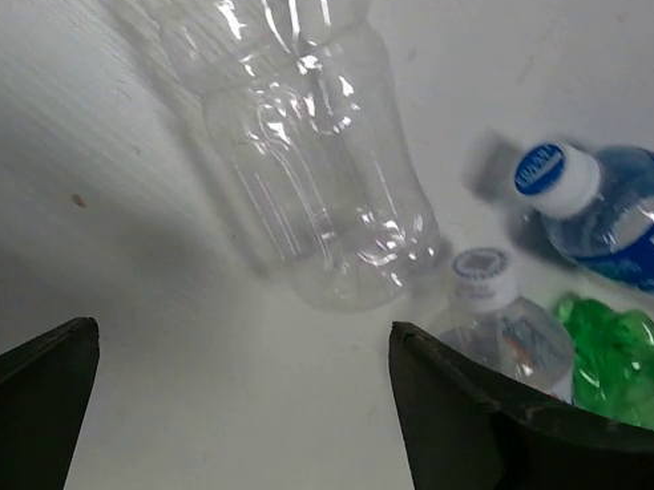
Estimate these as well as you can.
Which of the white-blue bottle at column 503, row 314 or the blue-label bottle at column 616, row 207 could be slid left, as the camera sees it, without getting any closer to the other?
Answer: The white-blue bottle
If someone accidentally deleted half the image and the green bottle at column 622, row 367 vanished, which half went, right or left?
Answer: Right
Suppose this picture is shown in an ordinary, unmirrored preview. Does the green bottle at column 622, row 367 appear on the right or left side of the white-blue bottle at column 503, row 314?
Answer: Right
